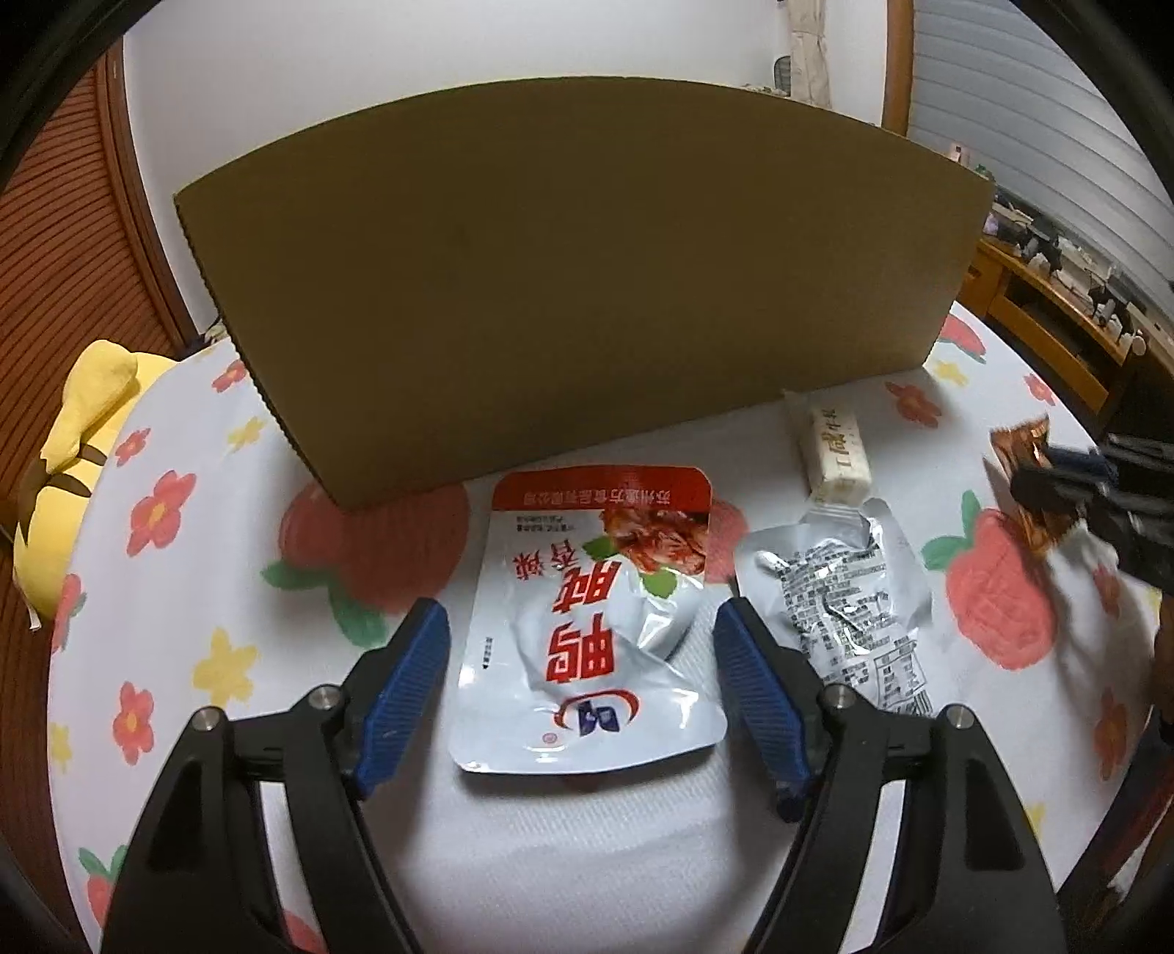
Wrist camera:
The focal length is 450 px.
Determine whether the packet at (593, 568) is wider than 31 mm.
yes
